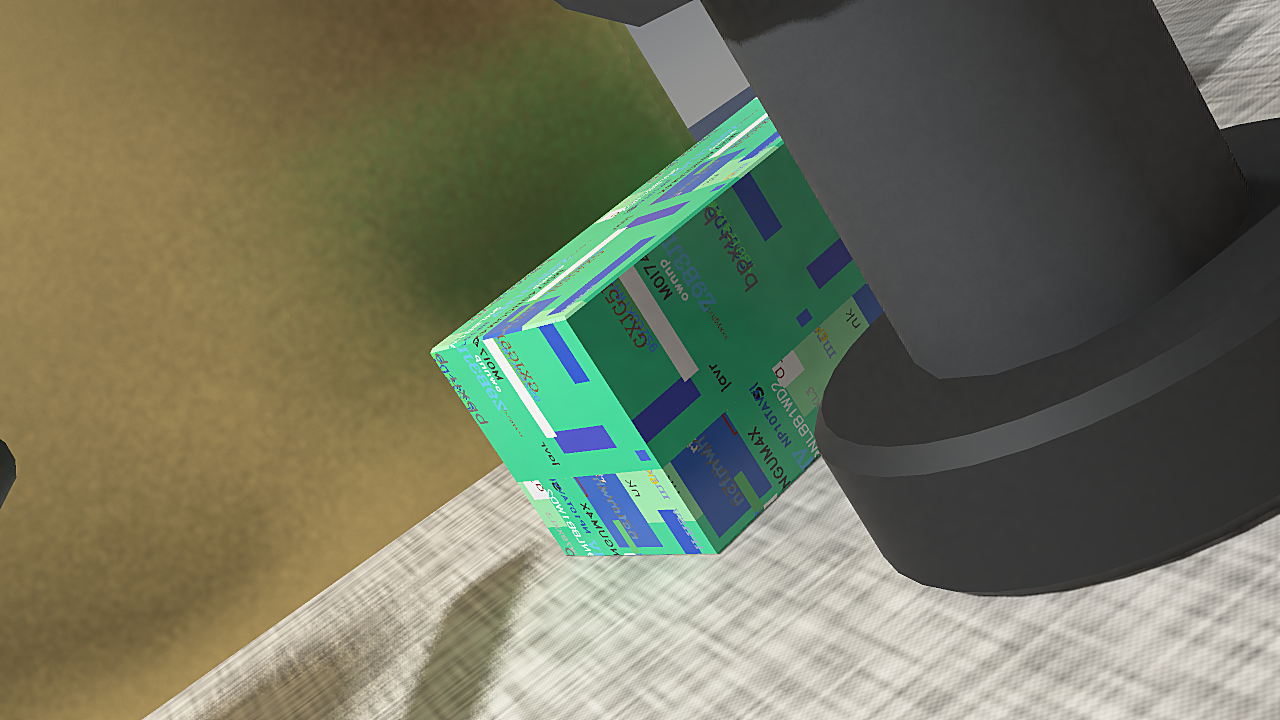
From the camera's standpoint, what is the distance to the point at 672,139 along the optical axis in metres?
0.612

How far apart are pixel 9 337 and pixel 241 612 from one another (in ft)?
0.394

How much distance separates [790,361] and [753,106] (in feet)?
0.371

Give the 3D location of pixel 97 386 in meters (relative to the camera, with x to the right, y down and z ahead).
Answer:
(-0.180, 0.009, 0.560)

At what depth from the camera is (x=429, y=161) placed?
0.587 metres

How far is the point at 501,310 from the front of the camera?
0.449 meters

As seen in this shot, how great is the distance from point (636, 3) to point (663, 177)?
0.624 feet

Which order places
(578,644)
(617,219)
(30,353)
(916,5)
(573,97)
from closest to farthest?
(916,5) < (578,644) < (617,219) < (30,353) < (573,97)

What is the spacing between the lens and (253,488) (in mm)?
578

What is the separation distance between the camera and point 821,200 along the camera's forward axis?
334 mm

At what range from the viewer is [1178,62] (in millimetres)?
312

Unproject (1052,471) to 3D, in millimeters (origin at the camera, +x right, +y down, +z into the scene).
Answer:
(71, 19, 290)

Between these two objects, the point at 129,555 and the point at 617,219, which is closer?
the point at 617,219

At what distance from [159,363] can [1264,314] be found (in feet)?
1.275

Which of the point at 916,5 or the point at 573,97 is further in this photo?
the point at 573,97

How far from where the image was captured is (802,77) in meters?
0.306

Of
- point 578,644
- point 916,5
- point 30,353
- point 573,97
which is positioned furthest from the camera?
point 573,97

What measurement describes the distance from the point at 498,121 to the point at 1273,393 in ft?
1.177

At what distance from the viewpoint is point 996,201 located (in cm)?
29.9

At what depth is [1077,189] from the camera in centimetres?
29.8

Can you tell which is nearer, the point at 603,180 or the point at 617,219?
the point at 617,219

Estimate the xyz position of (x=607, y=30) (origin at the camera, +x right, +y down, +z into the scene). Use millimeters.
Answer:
(-12, -117, 602)

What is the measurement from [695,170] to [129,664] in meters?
0.263
